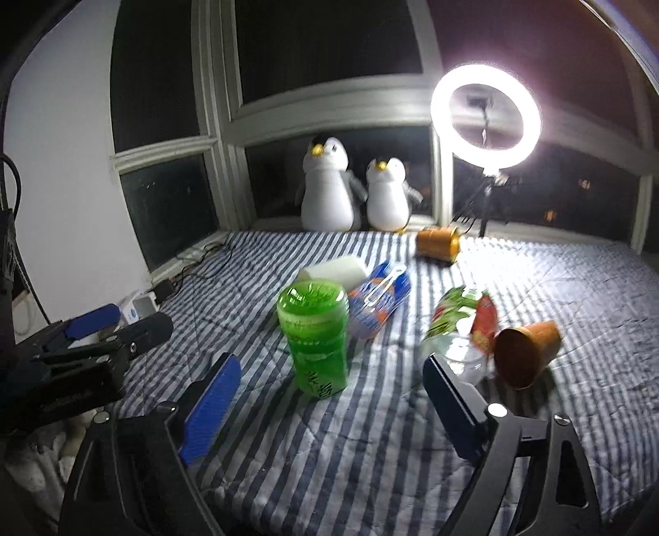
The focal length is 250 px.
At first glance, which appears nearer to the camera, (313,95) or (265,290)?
(265,290)

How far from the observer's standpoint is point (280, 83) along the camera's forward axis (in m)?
0.597

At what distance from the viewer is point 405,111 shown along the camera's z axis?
1.754ft

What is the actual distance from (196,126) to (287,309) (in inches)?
33.17

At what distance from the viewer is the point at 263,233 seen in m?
0.721

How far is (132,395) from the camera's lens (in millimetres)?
265

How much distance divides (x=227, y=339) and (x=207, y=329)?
5.4 centimetres

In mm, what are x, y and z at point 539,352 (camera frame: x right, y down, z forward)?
(211, 67, 185)

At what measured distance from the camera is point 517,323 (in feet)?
0.988

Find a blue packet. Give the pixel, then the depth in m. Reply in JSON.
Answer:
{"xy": [379, 301], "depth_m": 0.315}

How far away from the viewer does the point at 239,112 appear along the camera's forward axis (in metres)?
0.666

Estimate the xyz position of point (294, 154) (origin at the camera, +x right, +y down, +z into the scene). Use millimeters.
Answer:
(-117, -432, 752)

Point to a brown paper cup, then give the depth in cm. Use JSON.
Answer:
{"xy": [527, 355], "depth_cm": 20.9}

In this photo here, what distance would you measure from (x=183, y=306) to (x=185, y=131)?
1.992 ft

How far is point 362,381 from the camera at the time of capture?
0.271 metres

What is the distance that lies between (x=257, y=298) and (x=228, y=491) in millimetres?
330

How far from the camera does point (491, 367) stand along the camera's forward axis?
0.249 meters

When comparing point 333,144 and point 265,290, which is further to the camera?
point 333,144

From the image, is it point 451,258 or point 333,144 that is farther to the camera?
point 333,144
